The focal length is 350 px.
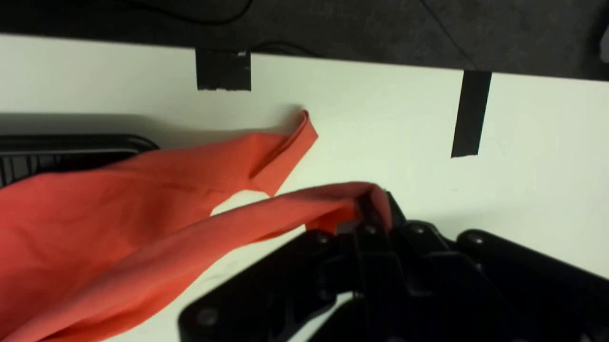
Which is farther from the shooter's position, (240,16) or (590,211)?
(240,16)

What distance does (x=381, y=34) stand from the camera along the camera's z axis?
4.040 ft

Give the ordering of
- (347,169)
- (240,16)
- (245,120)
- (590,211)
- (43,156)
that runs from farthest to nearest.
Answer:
(240,16) → (590,211) → (347,169) → (245,120) → (43,156)

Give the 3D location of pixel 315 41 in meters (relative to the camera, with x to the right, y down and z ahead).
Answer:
(0.030, -0.431, 1.150)

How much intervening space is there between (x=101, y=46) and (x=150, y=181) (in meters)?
0.116

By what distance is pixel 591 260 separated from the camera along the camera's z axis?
0.711 metres

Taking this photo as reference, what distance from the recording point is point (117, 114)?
30.2 centimetres

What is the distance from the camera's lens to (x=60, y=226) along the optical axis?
29.4 centimetres

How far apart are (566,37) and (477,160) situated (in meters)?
1.549

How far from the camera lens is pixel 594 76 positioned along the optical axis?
172.6 cm

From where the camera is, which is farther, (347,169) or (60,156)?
(347,169)

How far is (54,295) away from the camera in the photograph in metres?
0.299

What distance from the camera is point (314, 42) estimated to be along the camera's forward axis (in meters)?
1.148

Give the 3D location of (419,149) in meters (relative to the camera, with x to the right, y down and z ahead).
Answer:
(0.143, -0.029, 0.443)

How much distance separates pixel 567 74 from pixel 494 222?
1545 mm

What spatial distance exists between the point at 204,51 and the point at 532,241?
0.607m

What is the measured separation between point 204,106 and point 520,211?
1.693 feet

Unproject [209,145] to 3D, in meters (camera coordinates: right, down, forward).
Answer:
(-0.090, -0.025, 0.324)

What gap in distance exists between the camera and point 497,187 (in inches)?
20.69

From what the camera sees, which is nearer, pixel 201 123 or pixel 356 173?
pixel 201 123

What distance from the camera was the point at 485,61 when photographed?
1442 mm

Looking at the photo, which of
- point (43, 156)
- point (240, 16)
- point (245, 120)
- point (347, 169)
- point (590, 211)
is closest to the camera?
point (43, 156)

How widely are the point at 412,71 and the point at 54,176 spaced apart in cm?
36.9
